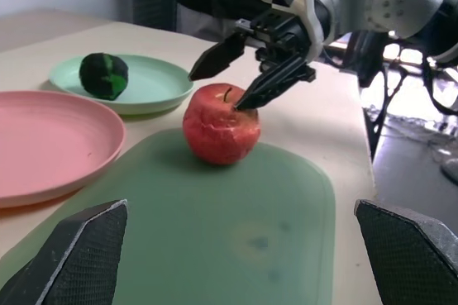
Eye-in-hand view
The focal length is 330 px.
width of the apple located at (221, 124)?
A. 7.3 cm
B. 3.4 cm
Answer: A
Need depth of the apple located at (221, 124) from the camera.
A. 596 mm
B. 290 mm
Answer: B
